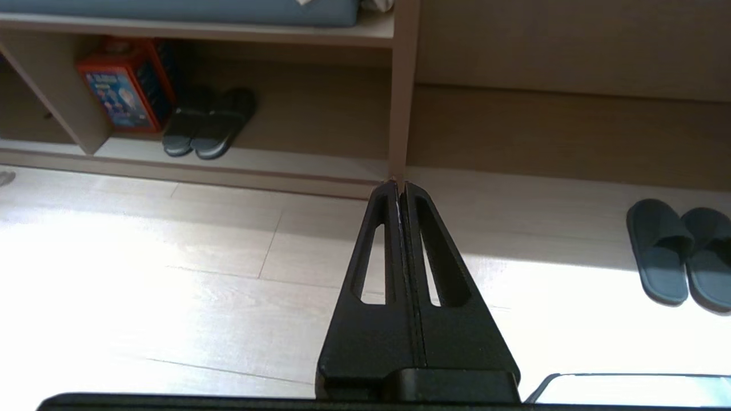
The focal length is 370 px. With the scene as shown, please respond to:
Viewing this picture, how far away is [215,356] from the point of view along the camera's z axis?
0.722 metres

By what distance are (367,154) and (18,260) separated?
2.831 ft

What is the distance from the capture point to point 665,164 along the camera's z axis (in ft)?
3.289

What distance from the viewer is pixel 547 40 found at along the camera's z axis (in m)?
1.086

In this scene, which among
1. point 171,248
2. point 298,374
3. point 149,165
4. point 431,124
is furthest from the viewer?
point 431,124

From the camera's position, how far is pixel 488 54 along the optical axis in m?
1.145

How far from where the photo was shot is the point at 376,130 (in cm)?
100.8

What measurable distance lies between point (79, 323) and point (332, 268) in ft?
1.760

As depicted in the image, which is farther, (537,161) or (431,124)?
(431,124)

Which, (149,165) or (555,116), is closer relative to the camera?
(149,165)

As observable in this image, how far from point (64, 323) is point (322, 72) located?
0.929 meters

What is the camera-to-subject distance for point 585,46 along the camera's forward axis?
42.64 inches

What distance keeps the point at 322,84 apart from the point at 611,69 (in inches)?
34.51

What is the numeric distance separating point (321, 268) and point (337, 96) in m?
0.537

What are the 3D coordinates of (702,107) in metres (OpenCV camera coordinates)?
(1.030, -0.313, 1.141)

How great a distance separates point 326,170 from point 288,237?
0.189 metres

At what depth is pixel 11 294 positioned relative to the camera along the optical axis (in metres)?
0.808

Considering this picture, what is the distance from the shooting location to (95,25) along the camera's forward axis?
68.1 cm

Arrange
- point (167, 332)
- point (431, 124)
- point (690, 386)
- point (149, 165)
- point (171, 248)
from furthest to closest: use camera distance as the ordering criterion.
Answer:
1. point (431, 124)
2. point (149, 165)
3. point (171, 248)
4. point (167, 332)
5. point (690, 386)

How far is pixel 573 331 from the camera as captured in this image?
2.424 ft

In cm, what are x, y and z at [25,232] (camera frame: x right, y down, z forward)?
(-84.7, 6.0, 91.0)

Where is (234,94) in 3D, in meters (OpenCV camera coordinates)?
(-0.384, -0.330, 1.070)

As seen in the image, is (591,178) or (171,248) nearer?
(171,248)
